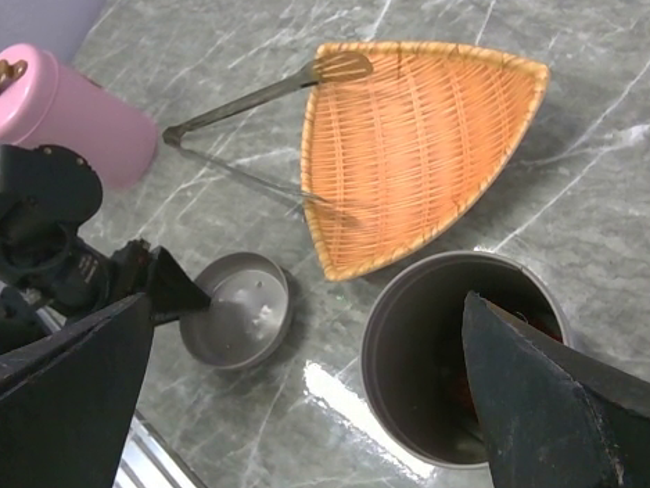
> What distance separates the pink canister seen at <57, 125> from the grey lunch box seen at <426, 368> (cm)? No need to be exact. Format: JSON
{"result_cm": 44}
> whats closer to the camera the pink canister seen at <57, 125> or the grey lunch box seen at <426, 368>
Format: JSON
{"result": "grey lunch box"}
> From the camera, how far is the orange woven plate seen at <417, 146> (cm)? No need to be exact. Format: JSON
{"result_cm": 48}
> Checking: how far is the point at <36, 332> from my camera right now (cm)? No need to be exact. Format: JSON
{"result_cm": 64}
> how far apart the orange woven plate seen at <417, 146> and the point at <161, 65>
I need it in cm. No need to be exact. Format: JSON
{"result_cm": 39}
> When you look at this photo, can you tell me which of the two, the point at <161, 65> or the point at <233, 454>, is positioned farther away from the camera that took it? Format: JSON
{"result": "point at <161, 65>"}
> Where along the depth axis is the point at <13, 172>, counting from the camera (cm)? No need to be exact. Format: JSON
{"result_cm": 33}
